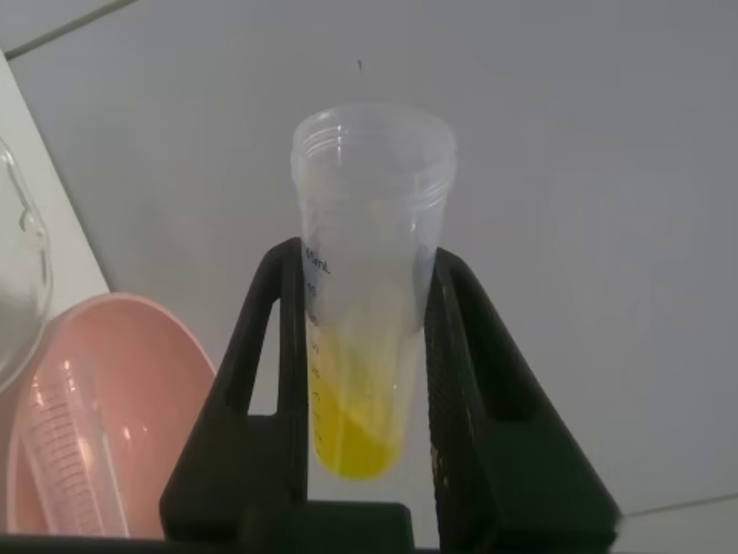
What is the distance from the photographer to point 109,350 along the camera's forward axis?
0.219m

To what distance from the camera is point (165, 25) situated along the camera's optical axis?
0.876 ft

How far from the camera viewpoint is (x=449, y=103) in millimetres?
277

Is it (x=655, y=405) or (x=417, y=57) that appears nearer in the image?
(x=417, y=57)

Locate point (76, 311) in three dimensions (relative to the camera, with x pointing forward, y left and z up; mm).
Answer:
(164, 102, -12)

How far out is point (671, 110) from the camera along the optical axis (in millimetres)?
278

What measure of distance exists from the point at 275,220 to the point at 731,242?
25.6cm

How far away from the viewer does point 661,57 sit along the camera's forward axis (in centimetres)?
27.1

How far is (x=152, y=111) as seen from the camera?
10.96 inches

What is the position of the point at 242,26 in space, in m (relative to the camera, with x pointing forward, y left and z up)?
(0.267, 0.069, 0.136)

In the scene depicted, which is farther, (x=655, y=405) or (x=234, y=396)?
(x=655, y=405)

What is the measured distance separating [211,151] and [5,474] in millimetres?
205

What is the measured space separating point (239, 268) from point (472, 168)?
0.149 metres

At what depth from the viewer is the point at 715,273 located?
0.301 meters

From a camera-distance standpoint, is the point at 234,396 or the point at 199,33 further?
the point at 199,33

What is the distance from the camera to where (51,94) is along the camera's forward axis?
10.86 inches

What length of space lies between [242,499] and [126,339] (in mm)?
183
